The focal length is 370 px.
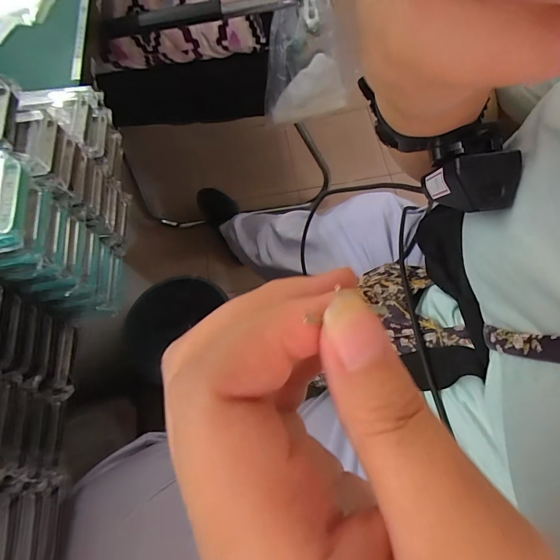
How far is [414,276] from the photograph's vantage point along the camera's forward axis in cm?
32.9

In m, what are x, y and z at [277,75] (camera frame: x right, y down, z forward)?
(-0.001, -0.383, 0.675)

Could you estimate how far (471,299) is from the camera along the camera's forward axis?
0.277 meters

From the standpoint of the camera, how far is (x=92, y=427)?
71.0cm

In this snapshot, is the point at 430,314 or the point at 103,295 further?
the point at 103,295

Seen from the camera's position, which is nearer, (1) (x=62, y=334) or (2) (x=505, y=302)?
(2) (x=505, y=302)

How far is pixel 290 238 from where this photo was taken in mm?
549

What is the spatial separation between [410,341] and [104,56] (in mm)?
694

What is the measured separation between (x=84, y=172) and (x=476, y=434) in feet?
1.215

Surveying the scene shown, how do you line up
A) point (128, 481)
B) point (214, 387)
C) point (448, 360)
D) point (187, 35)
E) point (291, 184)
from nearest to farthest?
point (214, 387) → point (448, 360) → point (128, 481) → point (187, 35) → point (291, 184)

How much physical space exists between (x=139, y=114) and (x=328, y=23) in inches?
16.45

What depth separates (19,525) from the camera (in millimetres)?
264

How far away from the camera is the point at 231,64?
690mm

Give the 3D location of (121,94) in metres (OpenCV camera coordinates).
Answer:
(-0.295, -0.355, 0.722)

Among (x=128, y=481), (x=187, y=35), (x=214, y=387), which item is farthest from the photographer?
(x=187, y=35)

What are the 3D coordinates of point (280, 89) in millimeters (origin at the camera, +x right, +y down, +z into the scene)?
(5, -380, 720)

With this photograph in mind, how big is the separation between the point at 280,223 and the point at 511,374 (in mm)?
465

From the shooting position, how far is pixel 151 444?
16.54 inches

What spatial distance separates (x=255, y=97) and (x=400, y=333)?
0.643m

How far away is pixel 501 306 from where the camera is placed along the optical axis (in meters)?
0.201

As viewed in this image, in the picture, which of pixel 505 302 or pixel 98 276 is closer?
pixel 505 302

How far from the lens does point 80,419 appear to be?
699mm

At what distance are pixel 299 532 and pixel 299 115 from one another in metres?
0.798
